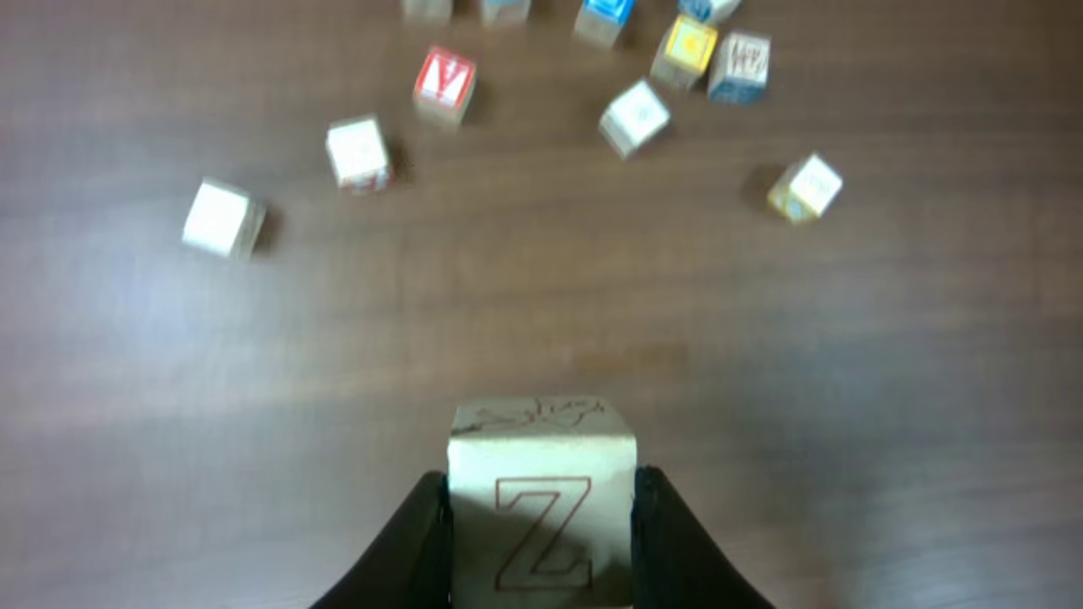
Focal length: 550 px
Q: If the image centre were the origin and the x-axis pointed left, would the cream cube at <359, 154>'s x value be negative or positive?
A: Positive
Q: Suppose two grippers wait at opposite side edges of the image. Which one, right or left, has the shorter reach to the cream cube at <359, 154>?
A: Left
